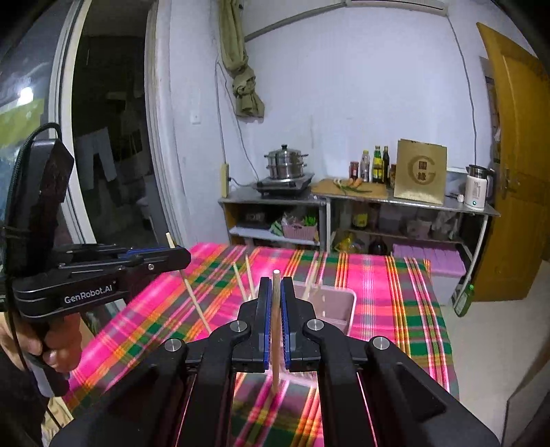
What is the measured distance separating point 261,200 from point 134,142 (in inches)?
93.36

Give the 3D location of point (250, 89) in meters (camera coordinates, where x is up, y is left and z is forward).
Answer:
(1.104, 0.179, 1.389)

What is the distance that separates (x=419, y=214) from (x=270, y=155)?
112.5 centimetres

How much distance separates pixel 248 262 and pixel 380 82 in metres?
1.460

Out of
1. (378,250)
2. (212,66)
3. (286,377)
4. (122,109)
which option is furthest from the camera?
(122,109)

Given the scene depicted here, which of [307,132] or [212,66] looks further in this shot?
[307,132]

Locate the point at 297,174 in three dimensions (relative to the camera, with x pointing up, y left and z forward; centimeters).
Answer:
(36.8, -15.4, 134.9)

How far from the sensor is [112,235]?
7.726 feet

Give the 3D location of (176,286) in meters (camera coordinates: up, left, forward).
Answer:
(-0.161, 0.281, 0.551)

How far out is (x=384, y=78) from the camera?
1.035m

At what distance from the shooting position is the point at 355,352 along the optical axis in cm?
6.3

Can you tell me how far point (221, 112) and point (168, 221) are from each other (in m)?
0.850

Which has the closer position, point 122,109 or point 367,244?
point 367,244

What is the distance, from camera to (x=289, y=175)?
4.397 ft

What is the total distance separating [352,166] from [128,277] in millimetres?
1534

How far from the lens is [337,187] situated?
1198 mm

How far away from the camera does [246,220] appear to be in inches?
61.63

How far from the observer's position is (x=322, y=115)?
4.459 feet

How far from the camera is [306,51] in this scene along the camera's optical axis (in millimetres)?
1157

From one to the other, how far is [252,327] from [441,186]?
3.901 ft

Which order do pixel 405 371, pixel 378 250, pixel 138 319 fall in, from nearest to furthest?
1. pixel 405 371
2. pixel 138 319
3. pixel 378 250

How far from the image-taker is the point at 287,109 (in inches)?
56.92
